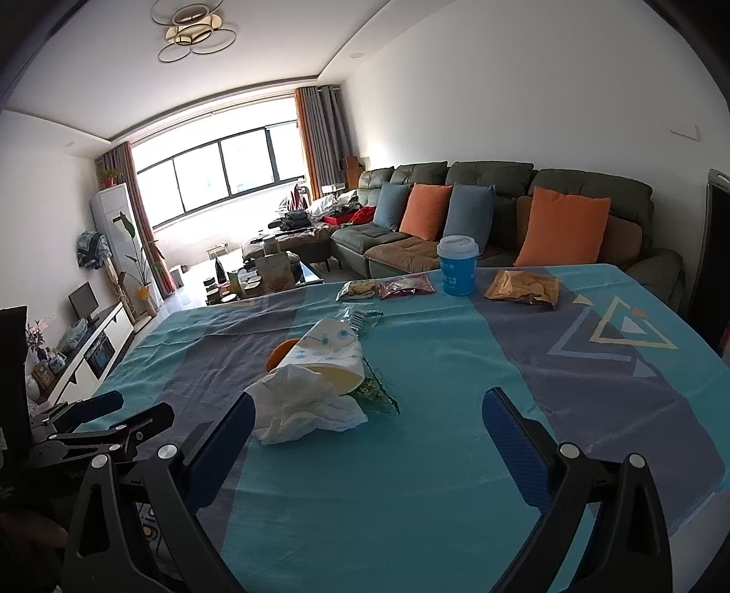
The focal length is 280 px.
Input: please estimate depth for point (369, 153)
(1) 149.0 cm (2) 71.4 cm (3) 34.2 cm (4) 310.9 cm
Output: (4) 310.9 cm
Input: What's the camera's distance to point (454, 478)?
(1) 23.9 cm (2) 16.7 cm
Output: (2) 16.7 cm
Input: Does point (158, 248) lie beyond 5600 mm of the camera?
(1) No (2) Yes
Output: (1) No
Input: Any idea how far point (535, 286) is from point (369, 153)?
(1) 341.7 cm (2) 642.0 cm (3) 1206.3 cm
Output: (1) 341.7 cm
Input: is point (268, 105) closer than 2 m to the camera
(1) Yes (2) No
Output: (2) No
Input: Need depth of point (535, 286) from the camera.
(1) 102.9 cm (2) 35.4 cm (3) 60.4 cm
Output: (2) 35.4 cm
